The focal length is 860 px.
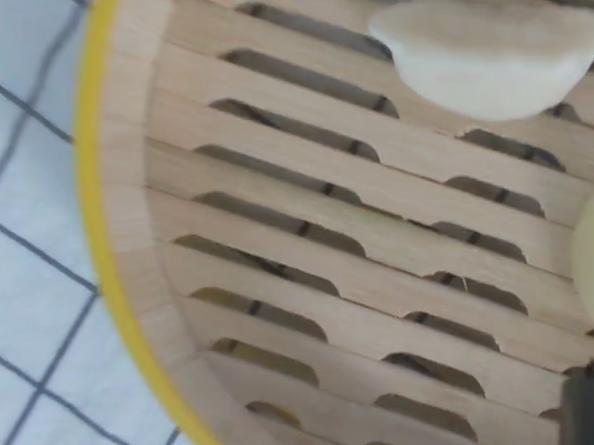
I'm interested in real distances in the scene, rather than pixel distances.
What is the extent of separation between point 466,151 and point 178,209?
0.087 meters

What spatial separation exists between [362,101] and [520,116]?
0.152 ft

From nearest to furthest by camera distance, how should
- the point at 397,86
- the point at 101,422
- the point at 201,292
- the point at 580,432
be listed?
1. the point at 580,432
2. the point at 397,86
3. the point at 201,292
4. the point at 101,422

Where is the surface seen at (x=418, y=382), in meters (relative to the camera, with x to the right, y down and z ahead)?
(0.036, 0.048, 0.256)

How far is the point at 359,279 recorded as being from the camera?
0.256 metres

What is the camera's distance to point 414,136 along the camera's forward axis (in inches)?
9.64

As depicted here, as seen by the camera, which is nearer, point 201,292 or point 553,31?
point 553,31

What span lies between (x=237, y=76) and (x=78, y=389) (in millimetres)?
127

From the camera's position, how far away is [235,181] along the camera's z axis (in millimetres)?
259

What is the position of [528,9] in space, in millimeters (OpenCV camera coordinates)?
(63, -58, 229)

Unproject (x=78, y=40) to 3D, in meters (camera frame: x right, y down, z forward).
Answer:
(-0.070, -0.059, 0.294)

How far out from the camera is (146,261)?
25.6cm

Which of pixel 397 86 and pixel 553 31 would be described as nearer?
pixel 553 31

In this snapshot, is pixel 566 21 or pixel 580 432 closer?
pixel 580 432

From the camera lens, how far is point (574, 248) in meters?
0.235

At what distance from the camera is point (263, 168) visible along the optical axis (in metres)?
0.260

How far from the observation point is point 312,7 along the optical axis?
0.245m

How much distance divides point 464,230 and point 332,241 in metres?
0.039

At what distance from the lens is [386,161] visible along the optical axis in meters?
0.248

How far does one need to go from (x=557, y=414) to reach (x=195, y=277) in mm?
115

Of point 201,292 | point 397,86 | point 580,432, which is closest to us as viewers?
point 580,432

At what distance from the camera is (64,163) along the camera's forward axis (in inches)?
11.81
